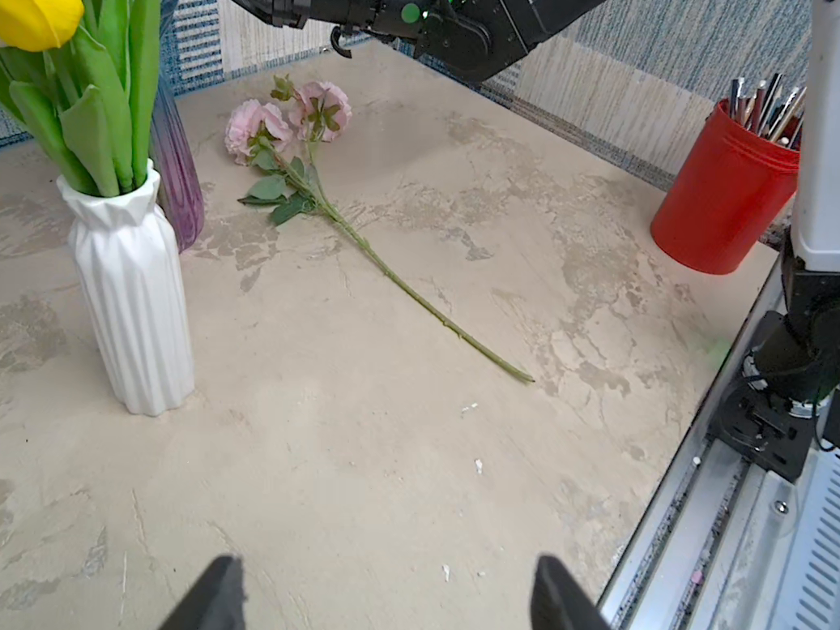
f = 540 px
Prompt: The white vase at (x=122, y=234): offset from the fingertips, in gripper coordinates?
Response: Left 15.3 centimeters, then down 3.2 centimeters, then forward 22.4 centimeters

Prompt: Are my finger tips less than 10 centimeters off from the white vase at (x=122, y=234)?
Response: No

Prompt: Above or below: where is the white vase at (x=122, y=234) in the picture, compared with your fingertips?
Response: Above

